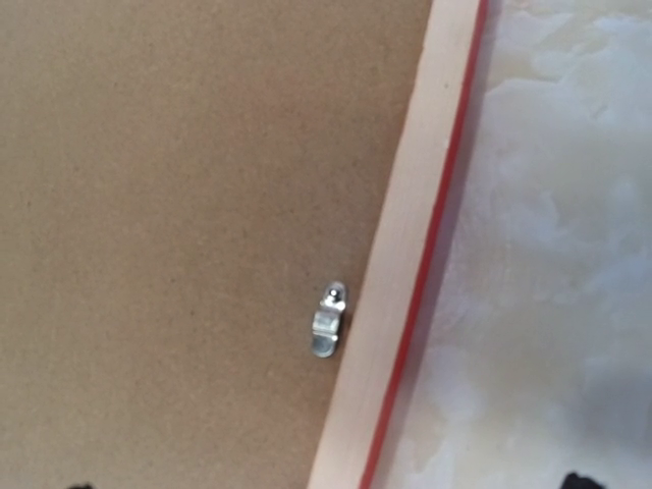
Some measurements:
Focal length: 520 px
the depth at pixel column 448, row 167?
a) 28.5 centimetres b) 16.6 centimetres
b

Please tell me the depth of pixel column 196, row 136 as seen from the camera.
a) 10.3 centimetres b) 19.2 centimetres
b

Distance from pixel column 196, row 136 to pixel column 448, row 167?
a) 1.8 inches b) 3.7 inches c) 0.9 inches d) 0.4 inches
b

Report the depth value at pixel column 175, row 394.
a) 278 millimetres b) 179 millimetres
b

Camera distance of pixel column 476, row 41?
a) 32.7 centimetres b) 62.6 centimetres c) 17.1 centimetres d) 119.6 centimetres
c

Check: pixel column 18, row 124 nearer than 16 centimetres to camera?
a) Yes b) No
b

